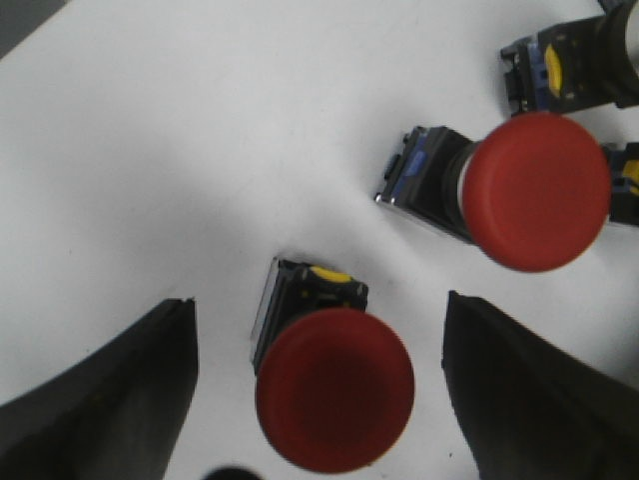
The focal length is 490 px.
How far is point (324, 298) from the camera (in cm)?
15.1
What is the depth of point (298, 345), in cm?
11.3
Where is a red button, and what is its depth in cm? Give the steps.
Pixel: (335, 390)
Edges: (257, 390), (413, 390)
Apparent size = 413 - 257 = 156 px
Actual size ≈ 3.8 cm
Distance = focal length * actual size / apparent size = 490 * 3.8 / 156 = 11.9 cm
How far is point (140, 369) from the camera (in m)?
0.087
